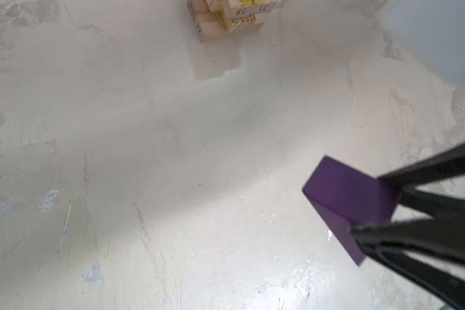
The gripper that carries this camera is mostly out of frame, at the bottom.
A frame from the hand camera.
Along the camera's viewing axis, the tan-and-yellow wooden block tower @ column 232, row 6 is 270 mm out.
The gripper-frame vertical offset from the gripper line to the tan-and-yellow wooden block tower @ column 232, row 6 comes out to 71 mm up.
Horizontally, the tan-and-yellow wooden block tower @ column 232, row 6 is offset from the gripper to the right.
